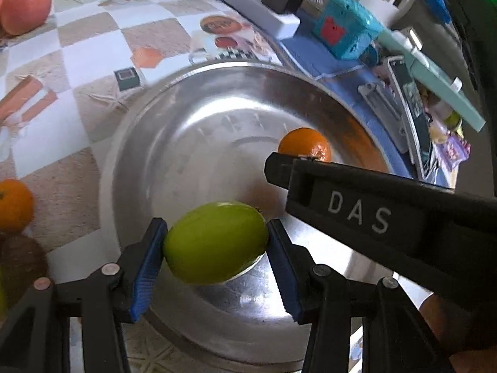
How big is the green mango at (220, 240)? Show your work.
Real span ≈ 4.9 cm
Endpoints: (167, 266), (264, 219)
Span in the image = √((264 − 167)² + (266 − 219)²) = 108 px
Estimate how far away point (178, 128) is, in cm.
17.9
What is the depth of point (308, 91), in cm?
20.9
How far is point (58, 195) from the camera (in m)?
0.143
